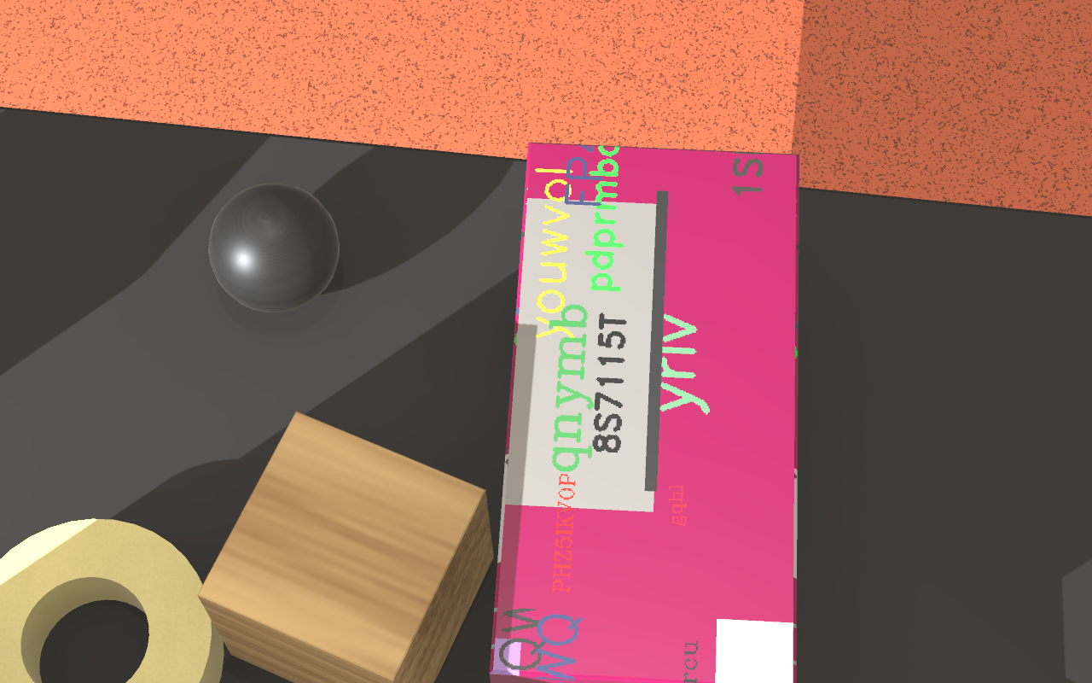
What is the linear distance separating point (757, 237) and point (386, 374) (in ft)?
0.40

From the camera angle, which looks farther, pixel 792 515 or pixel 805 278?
pixel 805 278

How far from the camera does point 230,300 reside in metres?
0.55

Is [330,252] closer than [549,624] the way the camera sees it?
No

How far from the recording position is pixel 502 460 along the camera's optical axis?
0.53 m

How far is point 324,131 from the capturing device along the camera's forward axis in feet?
4.99

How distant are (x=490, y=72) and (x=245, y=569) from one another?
3.647 ft

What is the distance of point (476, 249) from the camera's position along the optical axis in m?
0.56

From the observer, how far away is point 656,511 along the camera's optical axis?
0.44m

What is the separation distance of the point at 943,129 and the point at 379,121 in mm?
436

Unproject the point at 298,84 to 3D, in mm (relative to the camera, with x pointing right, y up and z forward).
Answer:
(-194, 201, 1540)

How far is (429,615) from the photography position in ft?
1.52

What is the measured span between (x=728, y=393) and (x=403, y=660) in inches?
3.83

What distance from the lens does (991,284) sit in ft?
1.80

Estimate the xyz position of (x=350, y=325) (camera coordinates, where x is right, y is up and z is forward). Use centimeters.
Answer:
(-5.4, 0.4, 54.6)

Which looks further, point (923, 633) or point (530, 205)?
point (923, 633)

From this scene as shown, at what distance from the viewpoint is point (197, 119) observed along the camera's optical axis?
1.53 meters
